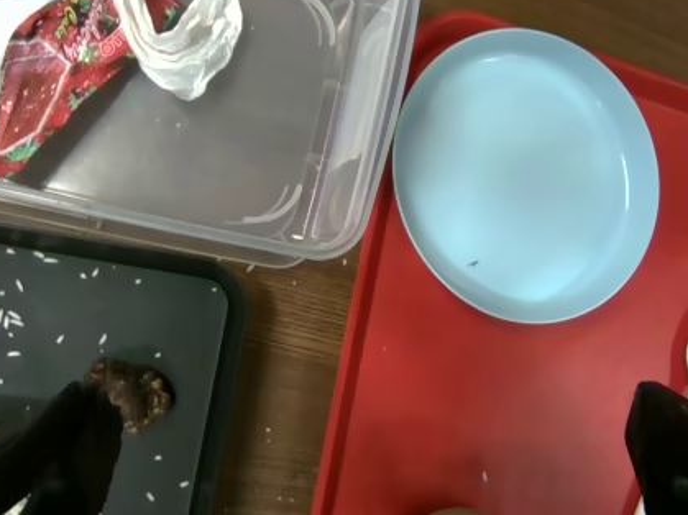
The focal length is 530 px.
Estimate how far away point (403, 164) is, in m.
0.323
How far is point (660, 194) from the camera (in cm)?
37.7
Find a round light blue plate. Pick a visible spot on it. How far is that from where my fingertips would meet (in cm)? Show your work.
Where the fingertips would meet: pixel (368, 409), depth: about 9.5 cm
Round light blue plate: pixel (524, 176), depth: about 34.8 cm
Forward = object depth - fingertip depth = 34.8 - 9.5 = 25.3 cm
Right of the fingertips: about 9.9 cm
Down from the fingertips: about -6.3 cm
Total distance = sqrt(forward^2 + right^2 + down^2) = sqrt(25.3^2 + 9.9^2 + (-6.3)^2) = 27.9 cm
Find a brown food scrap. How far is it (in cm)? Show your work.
Location: (135, 392)
Edge pixels: (107, 358), (158, 418)
Size in pixels = sqrt((158 - 107)^2 + (418 - 358)^2) = 79 px
True size: about 4.1 cm
Depth = focal length * true size / size in pixels = 530 * 4.1 / 79 = 27.5 cm
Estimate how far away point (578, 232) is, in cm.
35.4
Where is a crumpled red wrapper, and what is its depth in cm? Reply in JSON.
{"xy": [53, 63], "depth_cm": 26.9}
